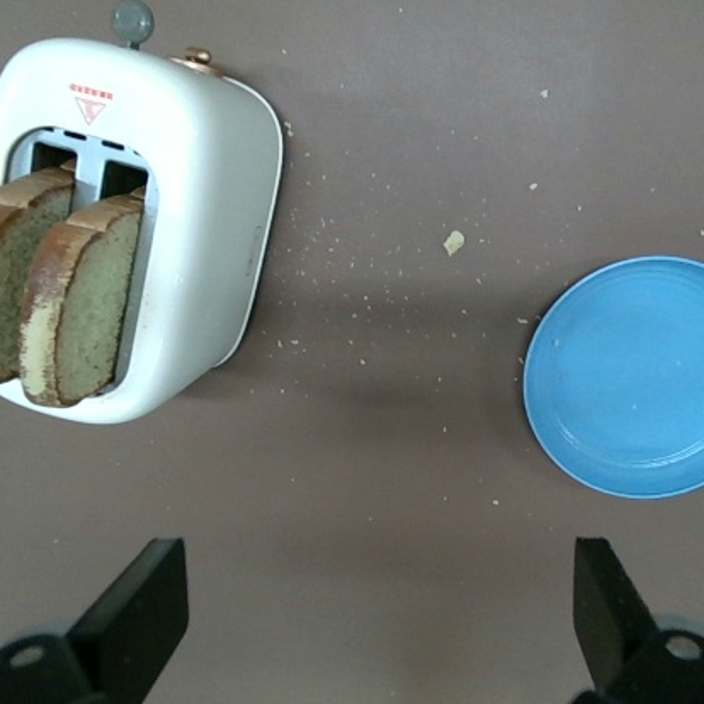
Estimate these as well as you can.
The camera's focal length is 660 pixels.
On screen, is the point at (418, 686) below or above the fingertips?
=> below
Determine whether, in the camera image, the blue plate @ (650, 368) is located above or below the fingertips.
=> above
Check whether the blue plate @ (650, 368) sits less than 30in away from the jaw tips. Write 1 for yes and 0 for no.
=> 1
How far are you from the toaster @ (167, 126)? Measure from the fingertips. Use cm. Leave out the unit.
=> 27.9
